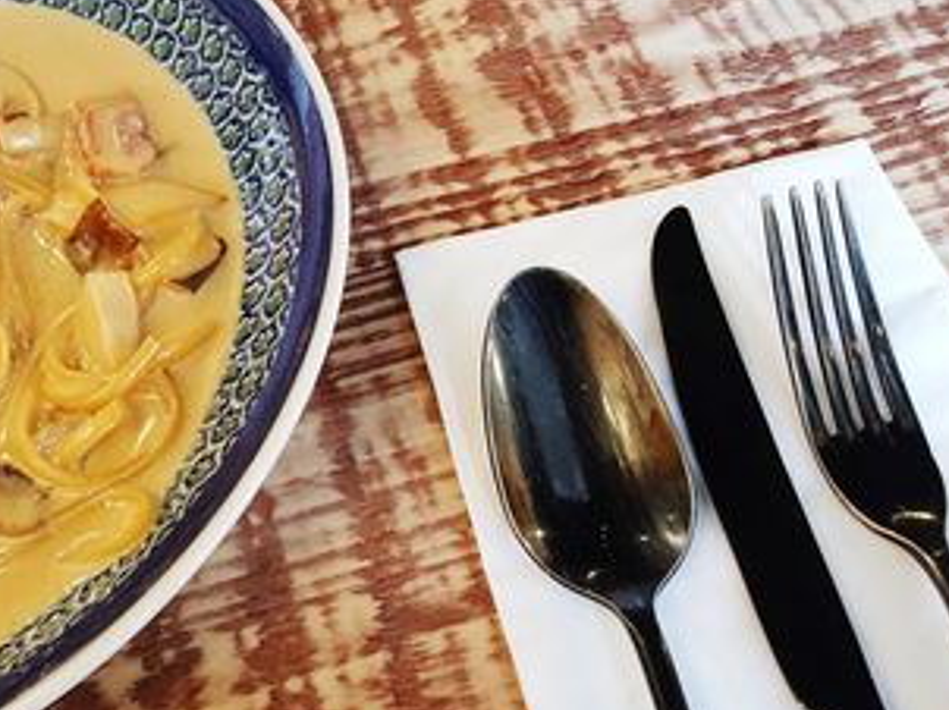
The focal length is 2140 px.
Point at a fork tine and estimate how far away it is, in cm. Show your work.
Pixel: (875, 325)
Opposite edges: (837, 186), (906, 428)
Apparent span = sqrt((906 - 837)^2 + (428 - 186)^2) = 252 px
Actual span: about 4.9 cm
Distance = focal length * actual span / apparent span = 2140 * 4.9 / 252 = 41.6 cm
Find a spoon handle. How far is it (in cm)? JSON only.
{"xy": [670, 708], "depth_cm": 39.3}
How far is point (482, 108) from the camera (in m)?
0.515
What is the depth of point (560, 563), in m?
0.417
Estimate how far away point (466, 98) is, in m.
0.518
